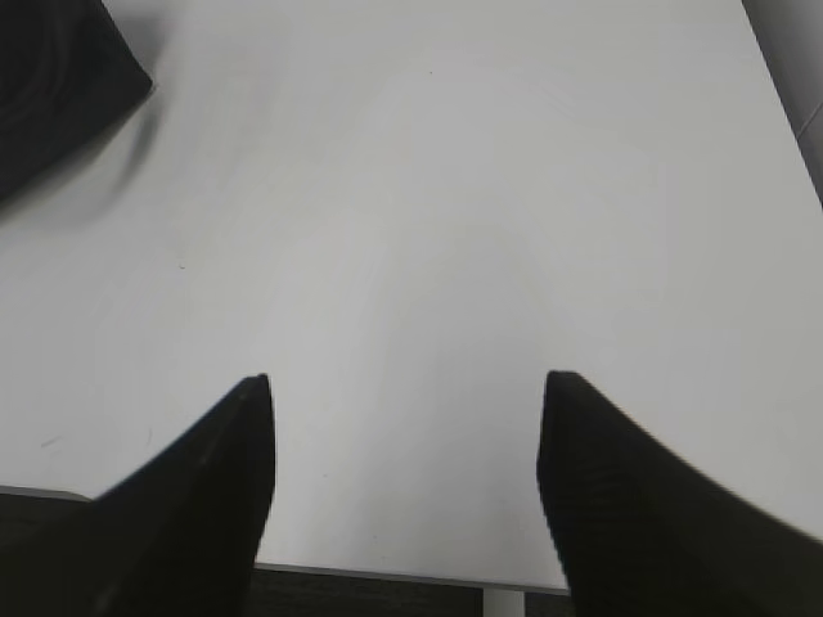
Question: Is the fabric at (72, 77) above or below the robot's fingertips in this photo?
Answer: Above.

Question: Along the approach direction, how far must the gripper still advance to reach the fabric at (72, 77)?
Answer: About 33.2 cm.

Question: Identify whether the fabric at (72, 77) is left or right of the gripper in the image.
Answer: Left.

